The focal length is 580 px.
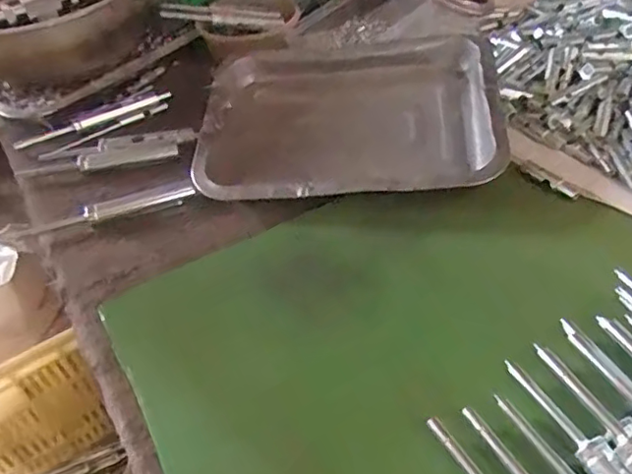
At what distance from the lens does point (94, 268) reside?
17.88 inches

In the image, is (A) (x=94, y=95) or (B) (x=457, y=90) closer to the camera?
(B) (x=457, y=90)

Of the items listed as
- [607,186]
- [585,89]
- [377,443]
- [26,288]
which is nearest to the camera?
[377,443]

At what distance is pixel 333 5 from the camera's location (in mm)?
649

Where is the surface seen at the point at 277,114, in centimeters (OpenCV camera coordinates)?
(-3.5, -11.3, 53.5)

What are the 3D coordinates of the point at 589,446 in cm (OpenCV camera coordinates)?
(14.1, 10.8, 29.2)

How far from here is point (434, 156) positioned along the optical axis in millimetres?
495

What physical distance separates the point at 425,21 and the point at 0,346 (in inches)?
30.04

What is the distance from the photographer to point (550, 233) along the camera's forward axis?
0.425 metres

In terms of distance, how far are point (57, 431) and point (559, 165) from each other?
0.820m

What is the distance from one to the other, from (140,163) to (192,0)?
0.245 m

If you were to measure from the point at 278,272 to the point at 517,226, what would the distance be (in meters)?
0.182

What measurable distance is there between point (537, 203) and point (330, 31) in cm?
33.4

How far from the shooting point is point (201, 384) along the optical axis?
362 millimetres

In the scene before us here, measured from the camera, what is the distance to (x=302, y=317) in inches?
15.12

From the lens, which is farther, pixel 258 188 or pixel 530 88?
pixel 530 88

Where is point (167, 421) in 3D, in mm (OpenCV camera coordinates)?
(-89, 111, 349)

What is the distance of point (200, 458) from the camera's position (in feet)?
1.110

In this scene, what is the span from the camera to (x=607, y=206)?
0.435 metres

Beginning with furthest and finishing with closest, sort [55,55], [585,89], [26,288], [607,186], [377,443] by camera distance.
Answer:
1. [26,288]
2. [55,55]
3. [585,89]
4. [607,186]
5. [377,443]

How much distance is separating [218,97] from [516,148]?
27.3cm

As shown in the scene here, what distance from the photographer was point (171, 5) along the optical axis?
623mm

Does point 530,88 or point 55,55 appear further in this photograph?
point 55,55
